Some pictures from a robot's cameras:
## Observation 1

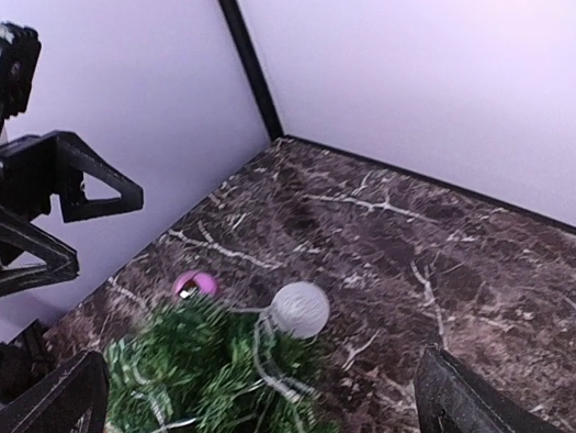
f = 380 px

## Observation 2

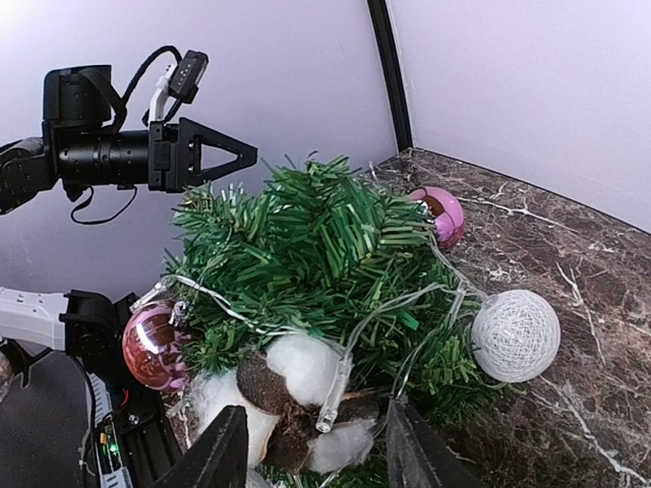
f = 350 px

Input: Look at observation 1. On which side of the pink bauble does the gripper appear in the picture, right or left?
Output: Right
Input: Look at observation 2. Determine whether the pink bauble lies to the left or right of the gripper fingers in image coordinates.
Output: Right
